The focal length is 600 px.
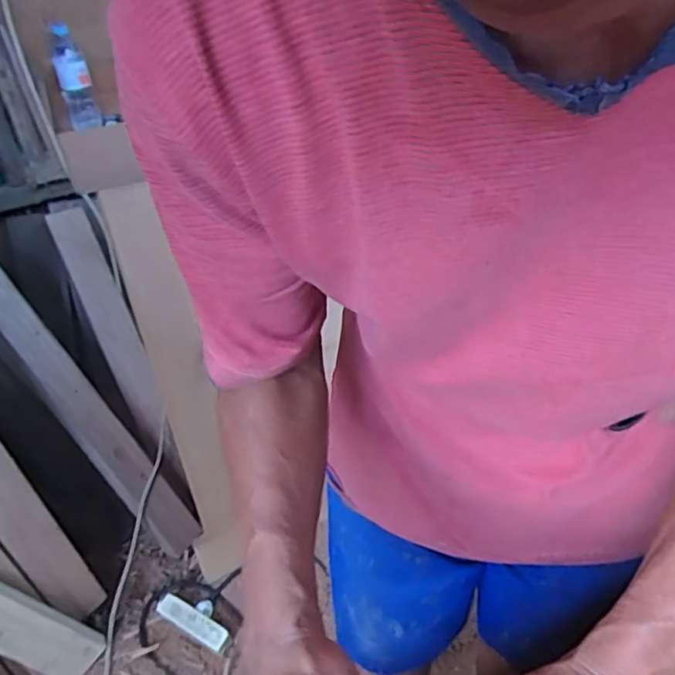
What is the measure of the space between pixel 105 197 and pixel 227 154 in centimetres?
77.7

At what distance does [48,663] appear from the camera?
1147mm

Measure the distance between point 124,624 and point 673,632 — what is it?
3.812 ft

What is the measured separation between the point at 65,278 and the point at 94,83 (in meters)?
0.425

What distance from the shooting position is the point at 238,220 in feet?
1.013

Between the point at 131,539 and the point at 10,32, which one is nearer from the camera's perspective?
the point at 10,32

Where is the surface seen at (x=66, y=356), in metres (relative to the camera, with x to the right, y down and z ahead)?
(-0.572, 0.040, 1.266)

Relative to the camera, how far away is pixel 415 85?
0.226m

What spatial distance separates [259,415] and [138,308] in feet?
2.150

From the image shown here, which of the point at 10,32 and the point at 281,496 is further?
the point at 10,32

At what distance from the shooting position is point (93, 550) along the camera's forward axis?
1.300 m

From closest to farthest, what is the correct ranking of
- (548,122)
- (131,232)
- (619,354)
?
(548,122) → (619,354) → (131,232)

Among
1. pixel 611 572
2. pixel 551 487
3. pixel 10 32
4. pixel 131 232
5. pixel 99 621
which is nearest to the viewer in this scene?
pixel 551 487

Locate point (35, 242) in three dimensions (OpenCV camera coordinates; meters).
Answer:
(-0.642, -0.203, 1.276)

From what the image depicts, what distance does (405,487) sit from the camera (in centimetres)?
56.9

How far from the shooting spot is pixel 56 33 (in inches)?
46.45

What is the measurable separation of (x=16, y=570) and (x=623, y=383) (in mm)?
1153

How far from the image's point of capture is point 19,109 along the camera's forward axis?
45.33 inches

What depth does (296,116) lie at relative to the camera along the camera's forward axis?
0.248 metres

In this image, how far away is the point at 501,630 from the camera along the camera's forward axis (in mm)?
704

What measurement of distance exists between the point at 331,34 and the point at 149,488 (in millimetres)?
1284

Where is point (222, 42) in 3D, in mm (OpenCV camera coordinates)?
(-44, -114, 232)
